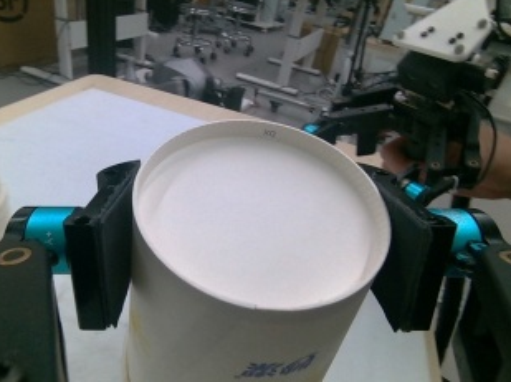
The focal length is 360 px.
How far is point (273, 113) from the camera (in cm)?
230.8
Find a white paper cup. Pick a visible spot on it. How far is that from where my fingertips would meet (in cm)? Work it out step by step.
Where the fingertips would meet: pixel (240, 206), depth ≈ 11.4 cm
White paper cup: pixel (262, 237), depth ≈ 8.4 cm
Ahead = object depth - fingertip depth = 8.4 - 11.4 = -3.0 cm
Right of the fingertips ≈ 0.2 cm
Down from the fingertips ≈ 0.5 cm
Total distance = √(ahead² + right² + down²) = √((-3.0)² + 0.2² + 0.5²) = 3.0 cm
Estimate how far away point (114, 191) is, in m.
0.086
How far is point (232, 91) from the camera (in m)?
1.964
